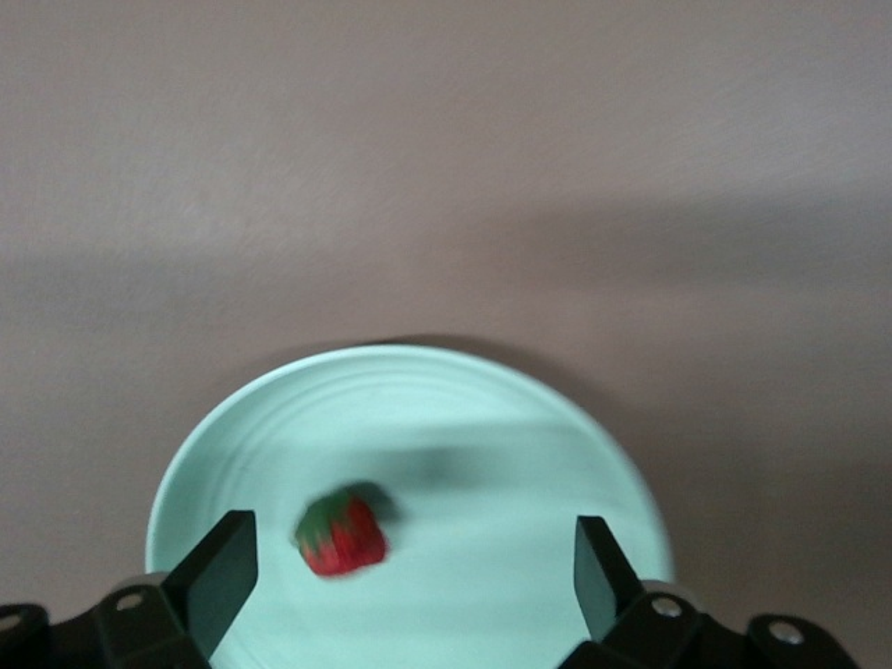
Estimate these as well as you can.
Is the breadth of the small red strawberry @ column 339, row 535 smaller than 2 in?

yes

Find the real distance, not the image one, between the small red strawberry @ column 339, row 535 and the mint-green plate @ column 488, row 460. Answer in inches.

roughly 2.4 in

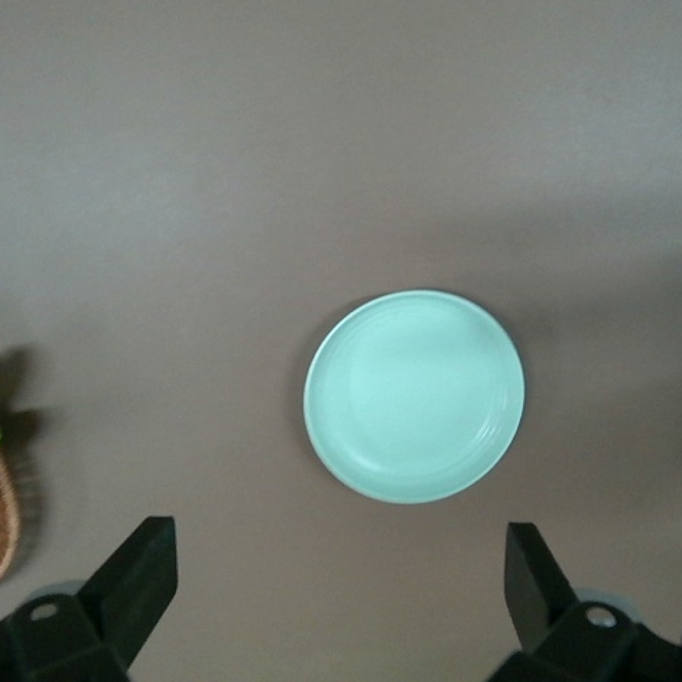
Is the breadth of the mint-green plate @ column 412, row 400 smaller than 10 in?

yes

